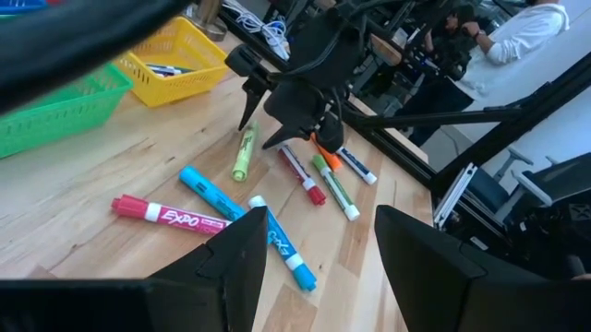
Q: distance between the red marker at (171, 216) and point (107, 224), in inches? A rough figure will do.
2 inches

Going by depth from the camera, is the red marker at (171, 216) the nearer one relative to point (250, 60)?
yes

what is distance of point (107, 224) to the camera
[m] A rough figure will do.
0.26 metres

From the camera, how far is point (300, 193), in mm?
427 millimetres

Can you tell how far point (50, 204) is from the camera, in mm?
242 millimetres

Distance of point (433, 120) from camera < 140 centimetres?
yes

